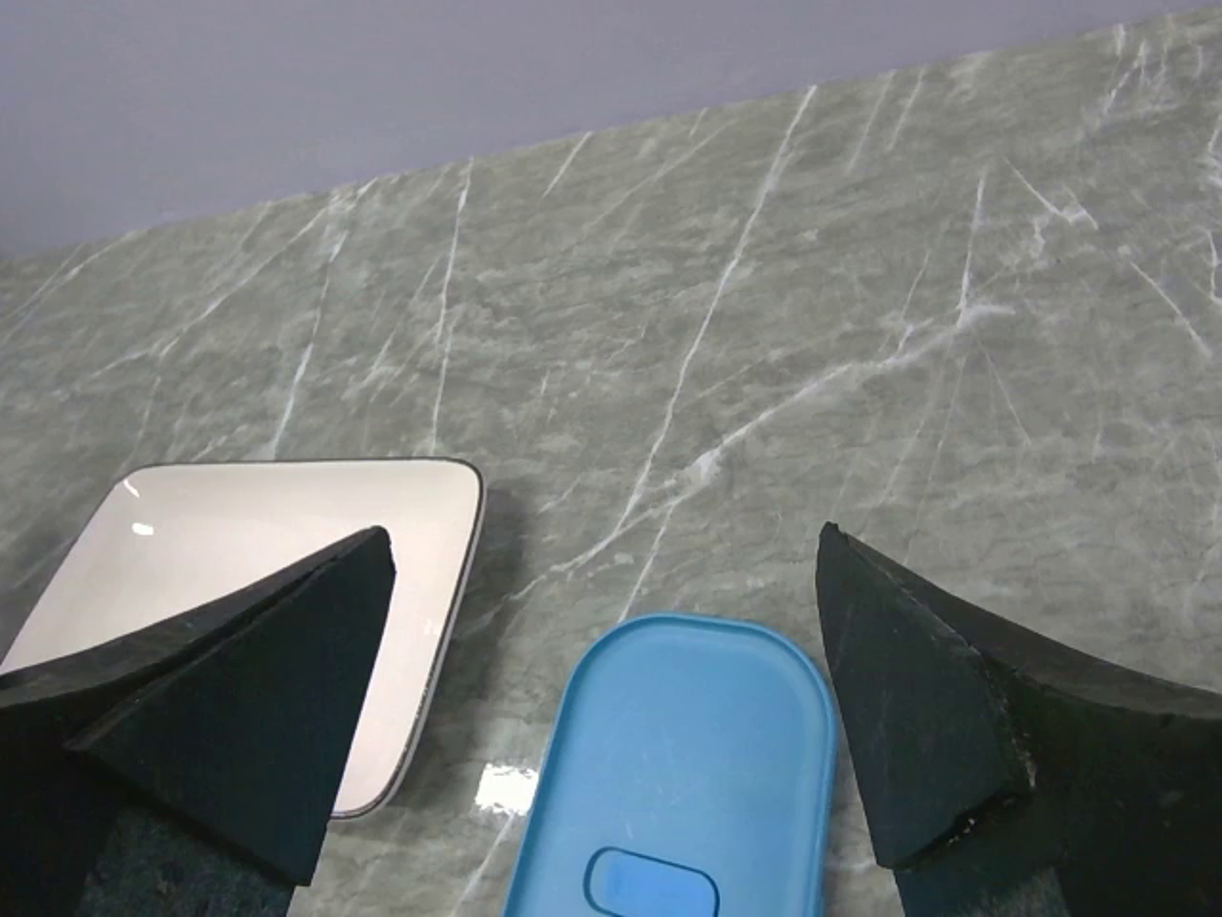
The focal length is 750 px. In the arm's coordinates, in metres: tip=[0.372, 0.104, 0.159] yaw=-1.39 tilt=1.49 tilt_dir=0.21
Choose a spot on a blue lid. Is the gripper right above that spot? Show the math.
Blue lid: pixel (684, 793)
Going straight down, the gripper lands at: (753, 731)
Error right in the picture ~ -0.027 m
Error up in the picture ~ -0.018 m
Picture right, in the arm's axes = (cos(yaw), sin(yaw)) = (cos(-1.39), sin(-1.39)) = (0.180, -0.984)
Picture up, in the arm's axes = (-sin(yaw), cos(yaw)) = (0.984, 0.180)
Move = error right * picture right + error up * picture up = -0.027 * (0.180, -0.984) + (-0.018) * (0.984, 0.180) = (-0.023, 0.023) m
New position = tip + move = (0.372, 0.104) + (-0.023, 0.023) = (0.349, 0.127) m
Distance to move = sqrt((-0.023)**2 + 0.023**2) = 0.033 m
Lined up (within 0.02 m)? 0.033 >= 0.02, so no
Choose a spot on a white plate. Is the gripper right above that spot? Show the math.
White plate: pixel (180, 535)
Going straight down, the gripper lands at: (753, 731)
Error right in the picture ~ -0.301 m
Error up in the picture ~ 0.123 m
Picture right, in the arm's axes = (cos(yaw), sin(yaw)) = (cos(-1.39), sin(-1.39)) = (0.180, -0.984)
Picture up, in the arm's axes = (-sin(yaw), cos(yaw)) = (0.984, 0.180)
Move = error right * picture right + error up * picture up = -0.301 * (0.180, -0.984) + 0.123 * (0.984, 0.180) = (0.067, 0.318) m
New position = tip + move = (0.372, 0.104) + (0.067, 0.318) = (0.439, 0.422) m
Distance to move = sqrt(0.067**2 + 0.318**2) = 0.325 m
Lined up (within 0.02 m)? 0.325 >= 0.02, so no
